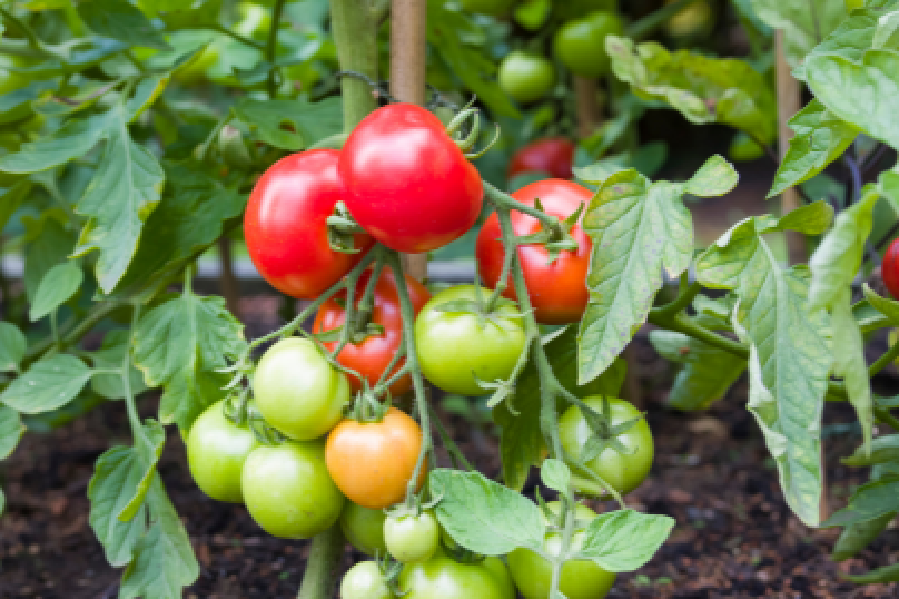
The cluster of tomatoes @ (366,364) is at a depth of 66.2cm.
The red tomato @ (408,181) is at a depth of 61.3cm.
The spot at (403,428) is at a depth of 63.0cm.
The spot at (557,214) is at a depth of 67.1cm.
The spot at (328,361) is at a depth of 64.2cm.
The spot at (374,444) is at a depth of 62.2cm.
